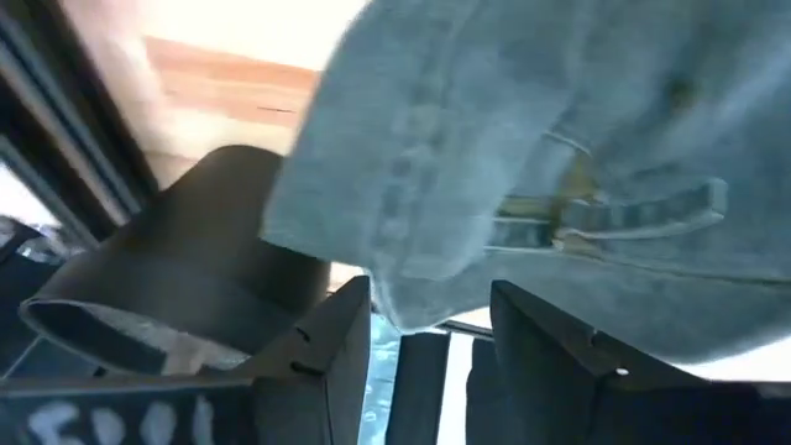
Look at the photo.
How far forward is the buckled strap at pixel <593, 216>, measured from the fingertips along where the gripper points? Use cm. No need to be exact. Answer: 6 centimetres
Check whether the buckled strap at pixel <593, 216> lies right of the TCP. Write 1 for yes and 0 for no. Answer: 1
